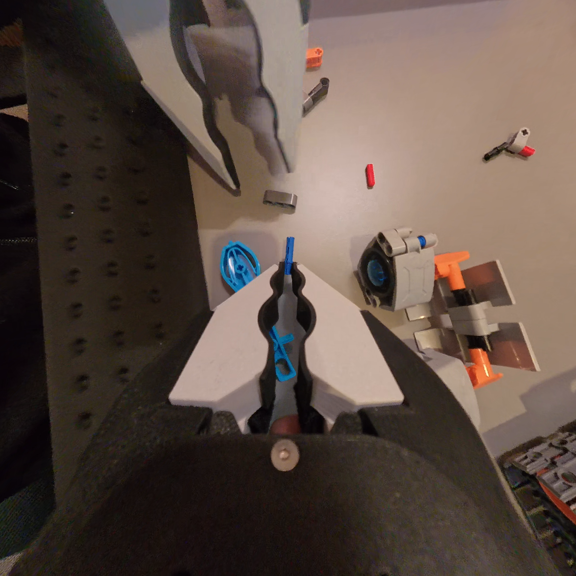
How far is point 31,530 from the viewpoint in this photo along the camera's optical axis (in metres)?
0.262

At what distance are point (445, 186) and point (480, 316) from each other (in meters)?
0.103

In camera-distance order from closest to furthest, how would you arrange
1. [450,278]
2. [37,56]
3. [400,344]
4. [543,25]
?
[400,344]
[450,278]
[37,56]
[543,25]

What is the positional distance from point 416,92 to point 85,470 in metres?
0.271

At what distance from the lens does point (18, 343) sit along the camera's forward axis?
0.160 metres

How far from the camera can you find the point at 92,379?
0.141 meters

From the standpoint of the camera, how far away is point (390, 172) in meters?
0.178

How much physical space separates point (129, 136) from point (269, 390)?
0.614 ft

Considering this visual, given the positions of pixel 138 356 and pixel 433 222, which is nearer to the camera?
pixel 138 356

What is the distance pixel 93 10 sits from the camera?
173mm

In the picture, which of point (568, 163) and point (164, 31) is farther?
point (568, 163)

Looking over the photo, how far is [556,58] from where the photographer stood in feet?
0.614

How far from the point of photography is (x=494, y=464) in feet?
0.498

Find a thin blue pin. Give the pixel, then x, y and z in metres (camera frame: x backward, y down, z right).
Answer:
(289, 253), at (-0.152, -0.021, 0.001)

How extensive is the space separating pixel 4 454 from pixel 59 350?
0.087 m

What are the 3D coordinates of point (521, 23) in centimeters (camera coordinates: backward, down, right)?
(-19.1, -20.9, 18.5)

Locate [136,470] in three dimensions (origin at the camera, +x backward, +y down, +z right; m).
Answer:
(-0.047, 0.036, -0.030)

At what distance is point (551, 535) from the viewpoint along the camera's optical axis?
0.470ft
